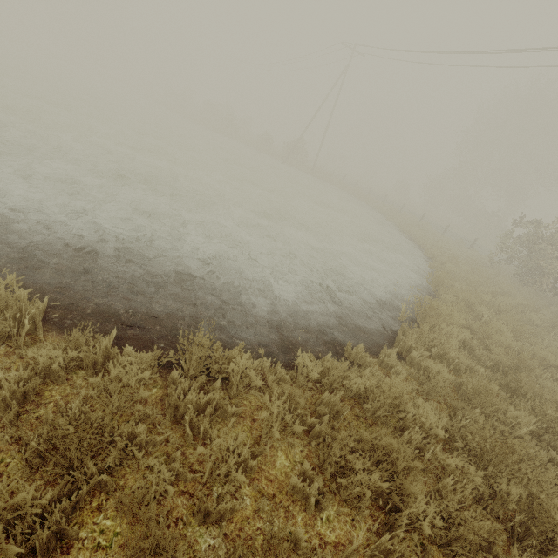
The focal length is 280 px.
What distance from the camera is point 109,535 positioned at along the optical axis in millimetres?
1981

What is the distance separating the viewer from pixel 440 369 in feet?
15.3

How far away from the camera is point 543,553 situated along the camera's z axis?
301 cm

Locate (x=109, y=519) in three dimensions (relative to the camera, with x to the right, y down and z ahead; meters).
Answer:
(-1.25, 1.77, 2.05)

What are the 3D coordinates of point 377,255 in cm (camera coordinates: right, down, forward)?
(420, -103, 1194)

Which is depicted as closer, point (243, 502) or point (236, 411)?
point (243, 502)

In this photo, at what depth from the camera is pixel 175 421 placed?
2.83 metres

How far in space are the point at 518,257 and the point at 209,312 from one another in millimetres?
17135

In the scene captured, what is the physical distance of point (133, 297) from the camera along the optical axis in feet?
13.8

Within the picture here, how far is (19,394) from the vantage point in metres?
2.39

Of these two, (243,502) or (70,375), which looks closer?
(243,502)

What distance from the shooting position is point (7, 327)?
2.79 m

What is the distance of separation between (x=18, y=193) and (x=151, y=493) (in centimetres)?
669

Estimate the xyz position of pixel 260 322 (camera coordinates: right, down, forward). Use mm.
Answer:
(-324, 745, 4816)

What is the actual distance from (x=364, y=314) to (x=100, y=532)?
5.63 meters

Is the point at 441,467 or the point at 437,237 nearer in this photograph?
the point at 441,467

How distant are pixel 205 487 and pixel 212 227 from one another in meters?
6.70

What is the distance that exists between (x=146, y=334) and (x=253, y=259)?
12.5ft

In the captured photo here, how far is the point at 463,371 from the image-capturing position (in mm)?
5387

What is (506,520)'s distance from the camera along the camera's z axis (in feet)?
10.4

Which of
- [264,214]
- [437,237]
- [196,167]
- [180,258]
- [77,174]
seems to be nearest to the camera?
[180,258]

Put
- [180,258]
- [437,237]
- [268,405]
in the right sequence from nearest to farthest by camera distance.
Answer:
1. [268,405]
2. [180,258]
3. [437,237]
